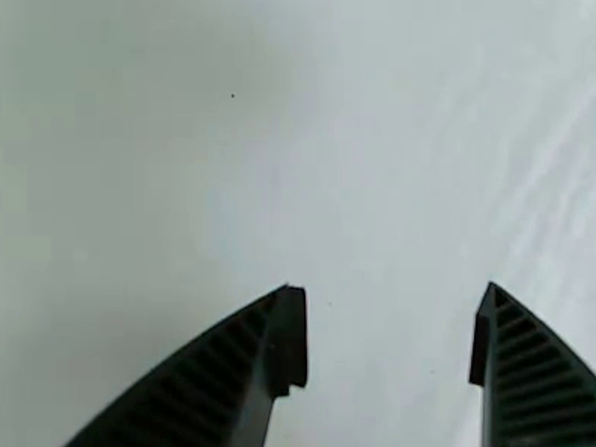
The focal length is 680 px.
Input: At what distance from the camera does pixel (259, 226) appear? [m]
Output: 0.236 meters
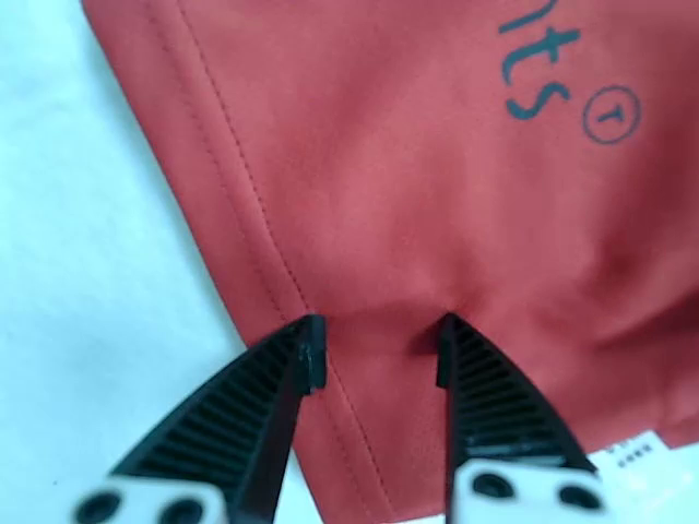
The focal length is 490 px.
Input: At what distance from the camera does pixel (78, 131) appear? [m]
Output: 0.119 meters
